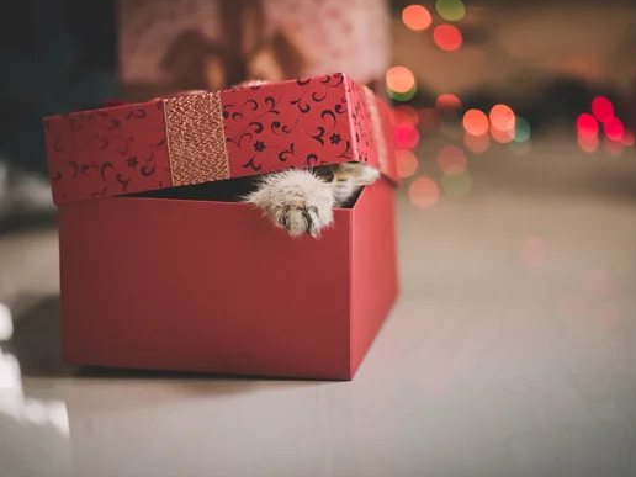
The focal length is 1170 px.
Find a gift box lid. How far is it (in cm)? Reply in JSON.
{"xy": [218, 137], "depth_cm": 65.0}
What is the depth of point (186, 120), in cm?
65.1
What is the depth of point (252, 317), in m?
0.652
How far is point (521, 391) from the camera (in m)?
0.642
